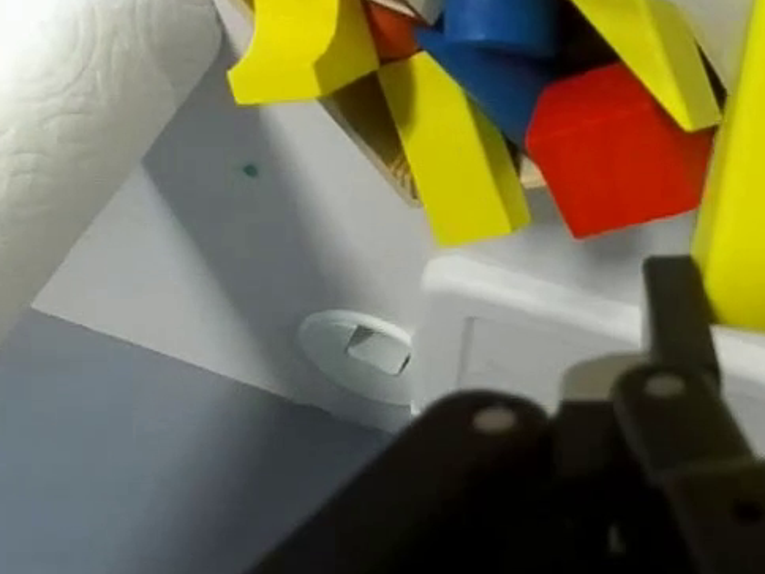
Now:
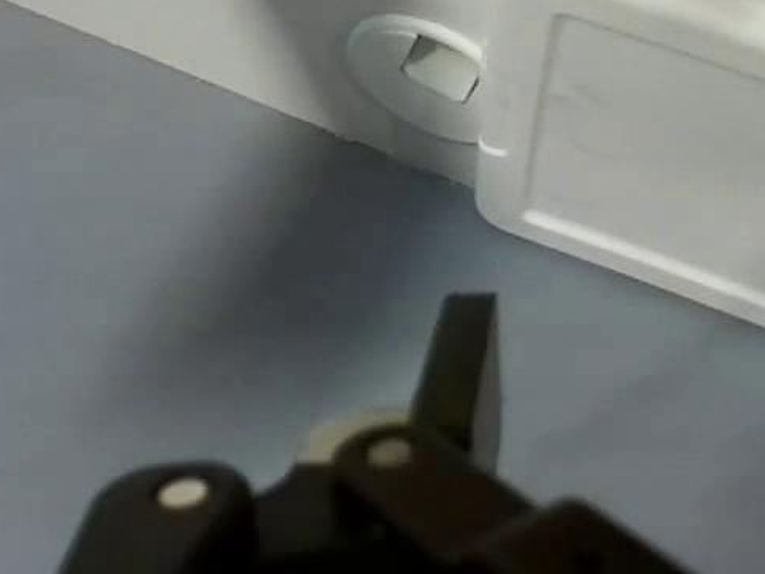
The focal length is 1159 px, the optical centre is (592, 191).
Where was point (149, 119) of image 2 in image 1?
[126, 396]
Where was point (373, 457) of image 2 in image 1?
on the gripper
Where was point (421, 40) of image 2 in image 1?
[360, 329]
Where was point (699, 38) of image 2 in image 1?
[579, 334]
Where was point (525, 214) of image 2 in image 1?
hidden
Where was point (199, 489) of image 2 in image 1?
on the gripper
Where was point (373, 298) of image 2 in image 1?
hidden
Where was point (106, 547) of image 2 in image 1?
on the gripper
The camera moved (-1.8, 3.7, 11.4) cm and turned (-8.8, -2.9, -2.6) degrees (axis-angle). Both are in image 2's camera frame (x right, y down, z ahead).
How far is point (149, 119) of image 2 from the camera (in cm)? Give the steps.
In image 1: (126, 396)
Lens distortion: small
With the camera's turn undone = (126, 396) rotated by (8.8, 2.9, 2.6) degrees = (194, 195)
Shift in y = 195 - 119 = 76 px
Pixels from centre = 195 - 191 = 4 px
Depth = (focal length · move down - pixels from centre · move ahead) / shift = (1159 · 3.7 - 4 · 11.4) / 76 = (4288.3 - 45.6) / 76 = 4242.7 / 76 = 55.8 cm
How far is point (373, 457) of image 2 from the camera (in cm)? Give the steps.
In image 1: it moves with the camera, so can't triangulate
Depth by eye ≈ 11.3 cm
